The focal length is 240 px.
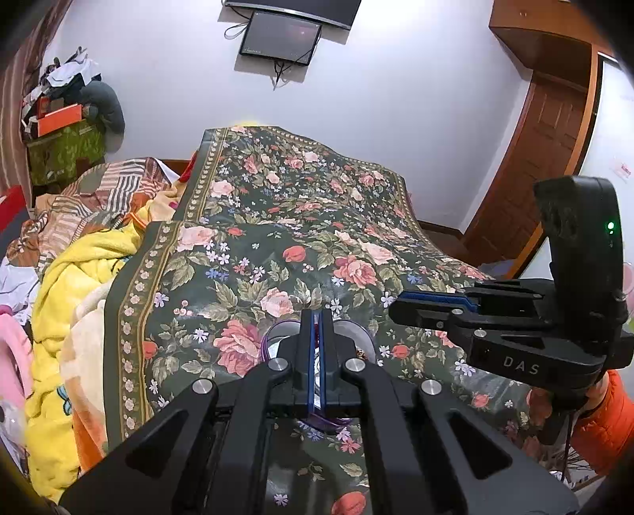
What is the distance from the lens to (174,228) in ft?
0.97

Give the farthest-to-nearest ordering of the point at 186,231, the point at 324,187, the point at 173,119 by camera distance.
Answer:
the point at 173,119
the point at 324,187
the point at 186,231

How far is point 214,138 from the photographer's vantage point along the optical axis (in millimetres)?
562

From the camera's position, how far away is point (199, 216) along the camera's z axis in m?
0.43

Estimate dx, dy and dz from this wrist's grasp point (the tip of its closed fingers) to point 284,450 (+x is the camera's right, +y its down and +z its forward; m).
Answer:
(-0.025, 0.109, 0.005)

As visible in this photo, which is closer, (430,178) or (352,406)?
(352,406)

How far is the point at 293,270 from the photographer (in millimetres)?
283

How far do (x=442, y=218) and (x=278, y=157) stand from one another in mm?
1931

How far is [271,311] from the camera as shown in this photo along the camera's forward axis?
246 millimetres

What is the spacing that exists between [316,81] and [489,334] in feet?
5.02

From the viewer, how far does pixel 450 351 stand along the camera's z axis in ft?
0.86

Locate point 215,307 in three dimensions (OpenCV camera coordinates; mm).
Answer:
(-102, 52, 223)

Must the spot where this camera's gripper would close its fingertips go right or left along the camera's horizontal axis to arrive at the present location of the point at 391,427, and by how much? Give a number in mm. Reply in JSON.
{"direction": "right", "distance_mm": 20}

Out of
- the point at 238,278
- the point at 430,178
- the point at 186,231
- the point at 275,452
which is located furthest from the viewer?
the point at 430,178

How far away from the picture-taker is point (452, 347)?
268 mm

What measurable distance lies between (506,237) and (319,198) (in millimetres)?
1914

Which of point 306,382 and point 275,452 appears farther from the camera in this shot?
point 275,452

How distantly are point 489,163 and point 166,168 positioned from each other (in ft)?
8.16

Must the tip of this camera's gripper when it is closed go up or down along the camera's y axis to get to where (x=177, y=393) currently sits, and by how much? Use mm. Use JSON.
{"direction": "down", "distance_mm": 74}

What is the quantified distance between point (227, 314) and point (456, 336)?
199 millimetres

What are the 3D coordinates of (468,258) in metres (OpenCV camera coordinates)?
(1.416, 0.025, 1.983)

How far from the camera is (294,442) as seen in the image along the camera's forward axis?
0.474 feet

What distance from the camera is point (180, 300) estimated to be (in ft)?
0.70

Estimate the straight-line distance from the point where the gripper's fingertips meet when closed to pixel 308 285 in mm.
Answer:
143

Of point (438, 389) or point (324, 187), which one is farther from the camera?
point (324, 187)

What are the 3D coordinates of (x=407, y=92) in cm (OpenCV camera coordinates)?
(60.6, -109.8, 129.7)

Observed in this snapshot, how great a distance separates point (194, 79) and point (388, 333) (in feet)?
5.06
